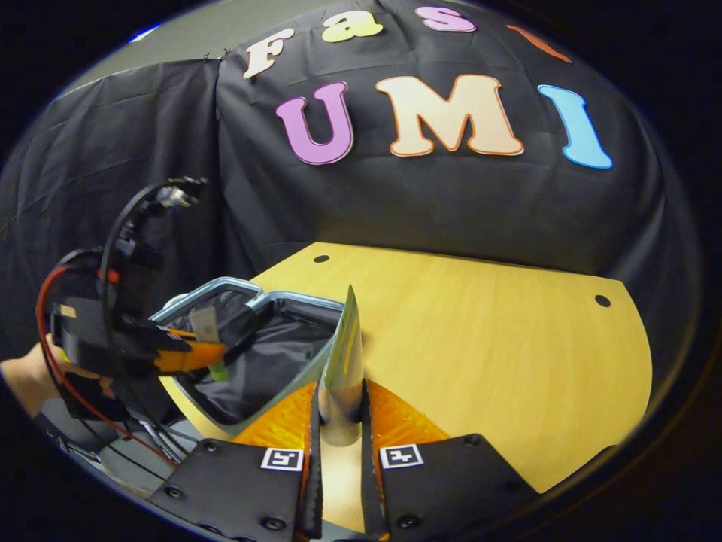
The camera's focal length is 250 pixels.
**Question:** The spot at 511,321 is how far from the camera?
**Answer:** roughly 42.3 centimetres

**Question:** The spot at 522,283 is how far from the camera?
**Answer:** roughly 53.3 centimetres

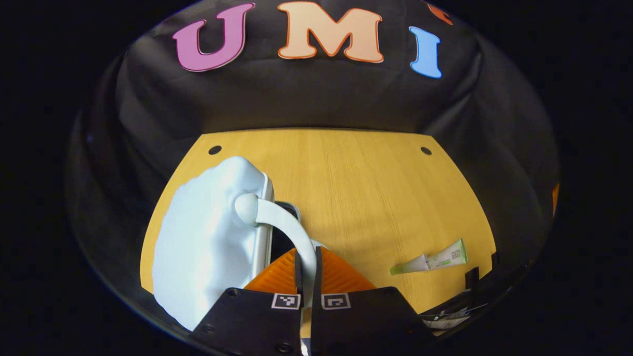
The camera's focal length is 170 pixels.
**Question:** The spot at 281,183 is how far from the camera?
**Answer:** roughly 36.5 centimetres

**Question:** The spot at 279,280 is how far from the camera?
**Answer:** roughly 8.5 centimetres

